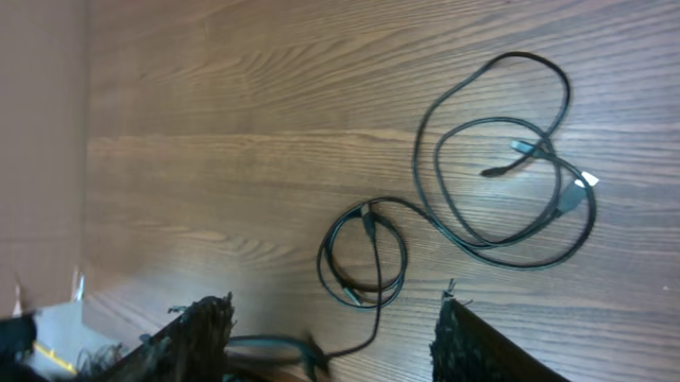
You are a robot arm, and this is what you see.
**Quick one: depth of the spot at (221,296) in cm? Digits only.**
56.0

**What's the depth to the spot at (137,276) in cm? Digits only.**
67.7

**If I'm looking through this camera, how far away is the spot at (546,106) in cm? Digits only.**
33.5

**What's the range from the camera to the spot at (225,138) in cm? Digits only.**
55.5

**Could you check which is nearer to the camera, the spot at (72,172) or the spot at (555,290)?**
spot at (555,290)

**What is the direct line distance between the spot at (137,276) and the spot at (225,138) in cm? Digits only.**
35.5

